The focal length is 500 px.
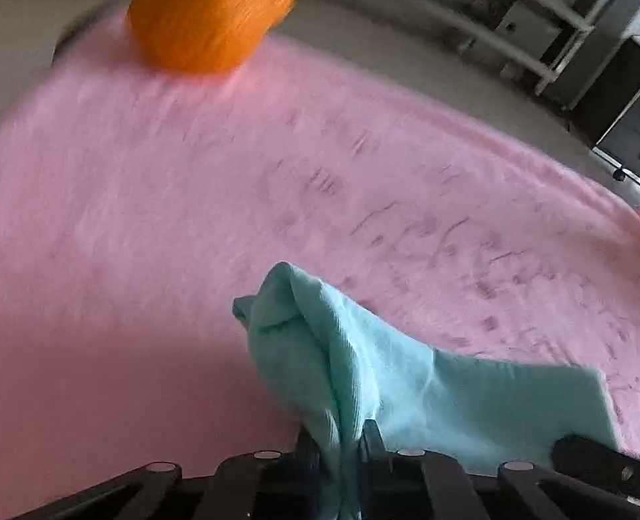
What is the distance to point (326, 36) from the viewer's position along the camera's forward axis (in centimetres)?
159.7

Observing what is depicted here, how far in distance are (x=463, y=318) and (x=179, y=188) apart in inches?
6.51

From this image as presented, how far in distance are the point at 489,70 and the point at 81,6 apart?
1762 millimetres

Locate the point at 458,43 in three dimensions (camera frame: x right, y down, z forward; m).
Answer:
(0.623, -1.019, 2.070)

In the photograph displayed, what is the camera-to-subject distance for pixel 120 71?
0.982 feet

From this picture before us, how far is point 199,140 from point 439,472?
0.782 feet

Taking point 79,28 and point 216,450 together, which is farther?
point 79,28

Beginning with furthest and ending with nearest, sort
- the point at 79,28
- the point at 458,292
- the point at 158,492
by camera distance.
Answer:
the point at 79,28 > the point at 458,292 > the point at 158,492

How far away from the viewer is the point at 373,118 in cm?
38.1

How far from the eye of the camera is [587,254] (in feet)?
1.263

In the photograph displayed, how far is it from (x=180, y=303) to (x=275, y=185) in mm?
102

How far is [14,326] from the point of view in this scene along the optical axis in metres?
0.160

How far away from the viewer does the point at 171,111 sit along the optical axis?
0.942ft

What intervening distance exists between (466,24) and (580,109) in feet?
2.363

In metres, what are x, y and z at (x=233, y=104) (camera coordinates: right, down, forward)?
(-0.058, -0.105, 0.317)

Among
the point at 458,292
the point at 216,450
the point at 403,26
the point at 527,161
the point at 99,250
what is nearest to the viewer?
the point at 216,450

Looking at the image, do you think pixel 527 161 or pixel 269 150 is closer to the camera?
pixel 269 150

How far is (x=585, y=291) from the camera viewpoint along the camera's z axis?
0.340 metres

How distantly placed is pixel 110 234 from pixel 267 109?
16.3 centimetres

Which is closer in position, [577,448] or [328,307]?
[328,307]

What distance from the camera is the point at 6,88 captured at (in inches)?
33.02

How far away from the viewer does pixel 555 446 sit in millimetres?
186

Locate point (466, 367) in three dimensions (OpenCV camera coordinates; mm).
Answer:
(62, 45, 198)
